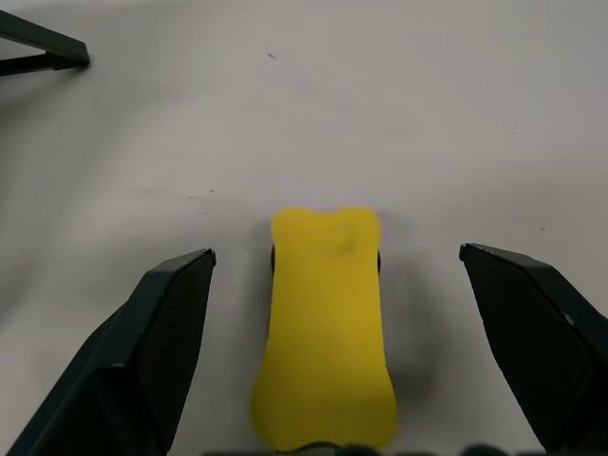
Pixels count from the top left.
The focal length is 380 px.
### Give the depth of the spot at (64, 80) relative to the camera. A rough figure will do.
Somewhere near 177 mm.

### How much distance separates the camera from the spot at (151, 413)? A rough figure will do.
Roughly 64 mm.

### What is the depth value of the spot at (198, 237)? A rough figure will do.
Around 131 mm.

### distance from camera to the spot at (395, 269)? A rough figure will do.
The spot at (395, 269) sits about 120 mm away.

